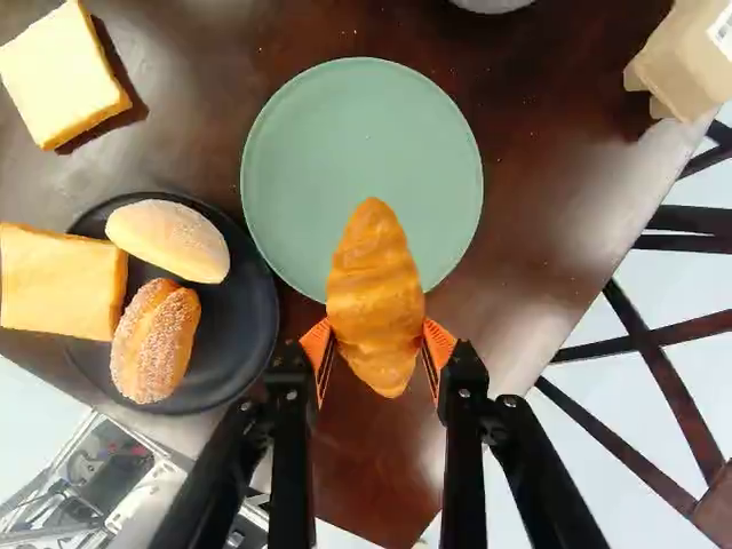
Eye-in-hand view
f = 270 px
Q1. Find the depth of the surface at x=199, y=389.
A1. 13.0 inches

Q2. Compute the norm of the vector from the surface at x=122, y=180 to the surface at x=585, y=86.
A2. 20.5 inches

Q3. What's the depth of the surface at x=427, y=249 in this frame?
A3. 11.6 inches

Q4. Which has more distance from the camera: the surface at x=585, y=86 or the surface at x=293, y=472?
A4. The surface at x=585, y=86

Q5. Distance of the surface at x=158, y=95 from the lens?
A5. 11.1 inches

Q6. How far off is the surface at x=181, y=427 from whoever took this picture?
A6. 13.4 inches

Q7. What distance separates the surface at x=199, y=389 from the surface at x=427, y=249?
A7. 12.6 inches

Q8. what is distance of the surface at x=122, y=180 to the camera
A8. 11.5 inches

